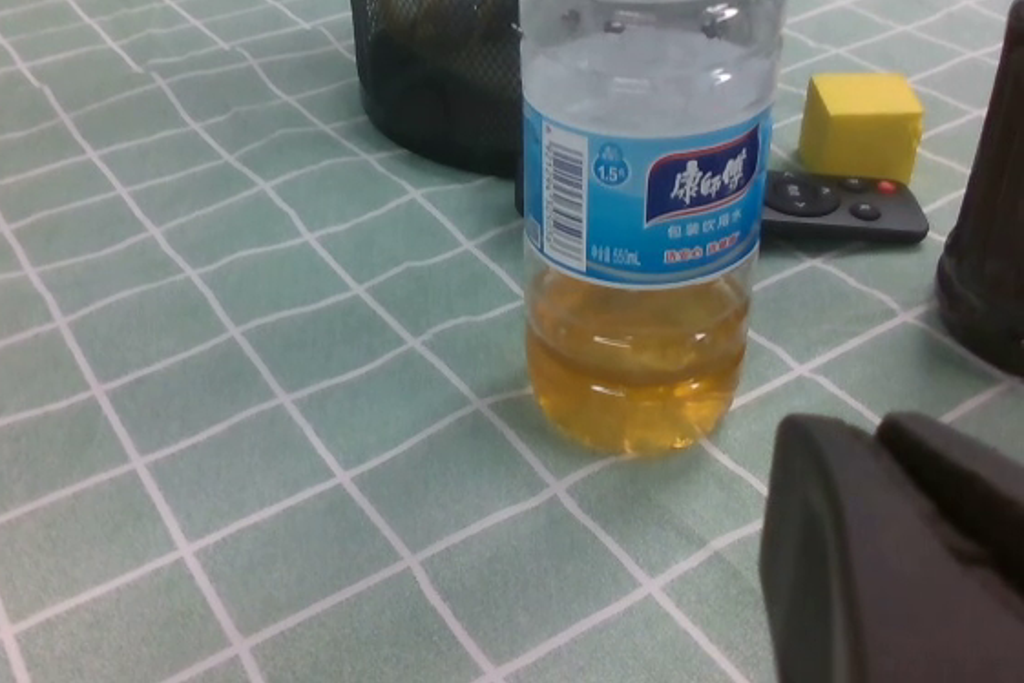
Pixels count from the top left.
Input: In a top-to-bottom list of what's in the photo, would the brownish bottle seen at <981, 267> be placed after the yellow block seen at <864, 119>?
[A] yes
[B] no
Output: A
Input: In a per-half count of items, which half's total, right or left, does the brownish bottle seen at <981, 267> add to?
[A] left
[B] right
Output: B
